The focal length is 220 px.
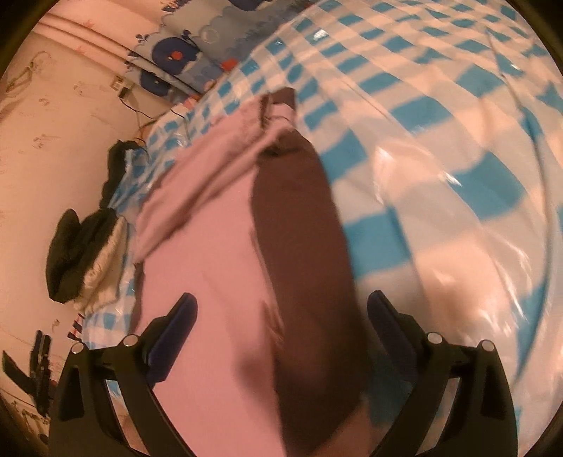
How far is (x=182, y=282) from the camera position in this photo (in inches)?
12.14

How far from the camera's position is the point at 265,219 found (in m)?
0.225

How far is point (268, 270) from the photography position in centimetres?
19.1

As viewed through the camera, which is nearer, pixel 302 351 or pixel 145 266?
pixel 302 351

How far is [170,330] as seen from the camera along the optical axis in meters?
0.079

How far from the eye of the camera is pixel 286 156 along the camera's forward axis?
247mm

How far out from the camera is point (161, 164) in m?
0.711

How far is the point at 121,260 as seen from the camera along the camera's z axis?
0.594 metres

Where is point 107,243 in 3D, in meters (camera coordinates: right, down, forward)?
(-0.590, 0.025, 0.558)

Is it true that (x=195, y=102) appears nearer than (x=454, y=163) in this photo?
No

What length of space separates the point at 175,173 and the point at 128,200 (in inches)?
18.73

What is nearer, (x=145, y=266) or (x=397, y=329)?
(x=397, y=329)

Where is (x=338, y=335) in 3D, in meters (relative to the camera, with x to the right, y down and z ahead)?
(0.038, 0.068, 0.134)

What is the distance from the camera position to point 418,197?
147 millimetres

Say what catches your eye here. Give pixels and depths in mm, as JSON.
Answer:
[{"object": "jacket", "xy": [211, 267], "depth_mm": 260}]

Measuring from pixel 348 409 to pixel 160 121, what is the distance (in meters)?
1.040

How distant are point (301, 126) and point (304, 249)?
0.231 m

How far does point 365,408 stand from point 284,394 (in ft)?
0.197
